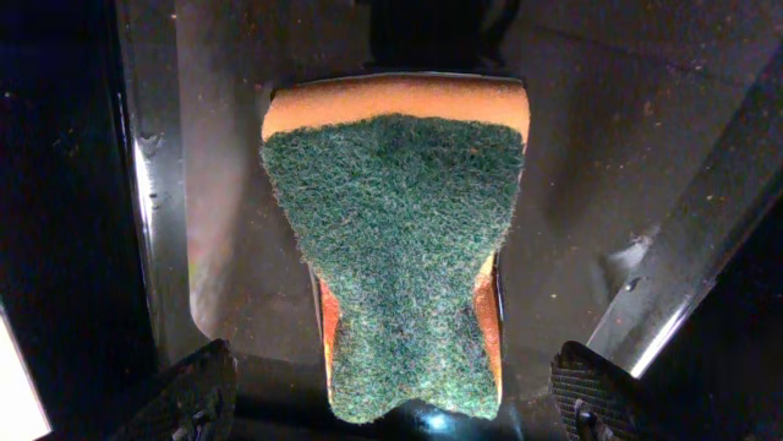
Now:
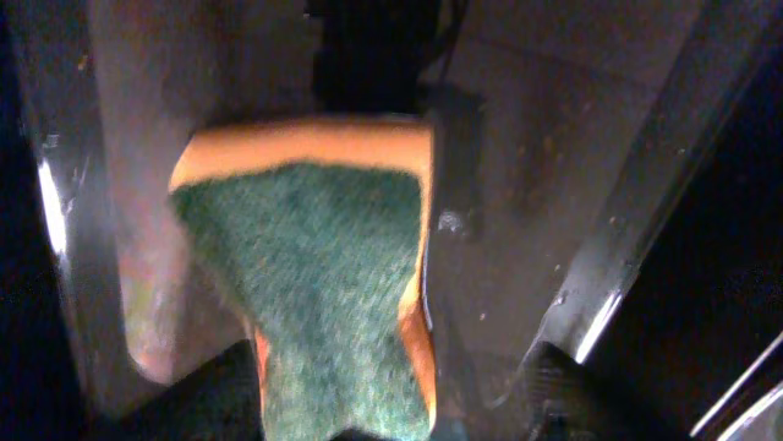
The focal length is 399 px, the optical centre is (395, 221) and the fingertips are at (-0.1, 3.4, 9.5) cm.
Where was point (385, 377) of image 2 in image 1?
[458, 348]
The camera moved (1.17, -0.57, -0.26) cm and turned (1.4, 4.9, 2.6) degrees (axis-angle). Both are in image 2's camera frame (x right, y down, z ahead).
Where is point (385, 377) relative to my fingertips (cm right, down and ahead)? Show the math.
Same point in image 1: (458, 348)
Lens distortion: small
With the camera's turn undone = (458, 348) rotated by (-1.4, -4.9, -2.6) degrees = (430, 355)
Disparity in x = 430 - 385 = 45 px
Pixels from centre = 430 - 395 = 35 px
Depth = (focal length × move right - pixels from centre × move ahead) / disparity = (399 × 1.17 - 35 × (-0.26)) / 45 = (466.83 - (-9.1)) / 45 = 475.93 / 45 = 10.6 cm
Right of the camera = (x - centre x) × depth / focal length = (385 - 395) × 10.6 / 399 = -0.3 cm
Down from the camera = (y - centre y) × depth / focal length = (377 - 221) × 10.6 / 399 = 4.1 cm
From the fingertips = (right, down, depth) - fingertips = (-0.3, 4.1, 10.6) - (-0.1, 3.4, 9.5) = (-0.2, 0.7, 1.1) cm
Between the fingers? maybe
